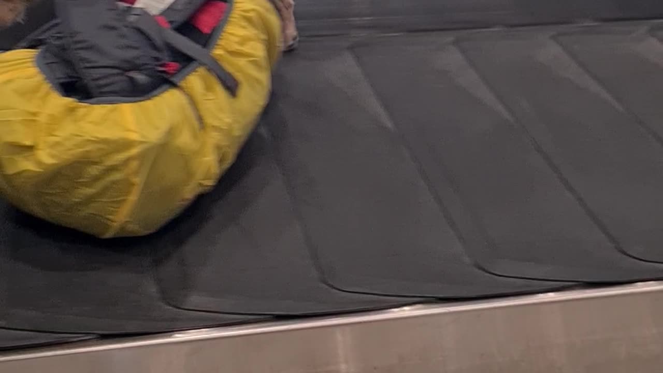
Q: please estimate depth for the gray backpack strap at column 187, row 51
a) 989 cm
b) 144 cm
c) 274 cm
d) 520 cm
A: c
Q: Can you tell how far the rubber conveyor segment at column 365, row 188 is from the camera?
a) 290 cm
b) 492 cm
c) 836 cm
d) 1418 cm
A: a
Q: What depth would a depth sensor at the camera report for pixel column 427, row 234?
a) 278 cm
b) 588 cm
A: a
Q: What is the distance between the camera and pixel column 166, row 73?
a) 501 cm
b) 932 cm
c) 269 cm
A: c
Q: Need depth of pixel column 386, row 241 from the camera.
a) 504 cm
b) 275 cm
c) 150 cm
A: b
Q: Find the depth of pixel column 207, row 209.
a) 281 cm
b) 398 cm
A: a
Q: Pixel column 386, row 241 to the rubber conveyor segment at column 365, row 188, how far?
a) 20 cm
b) 35 cm
A: a
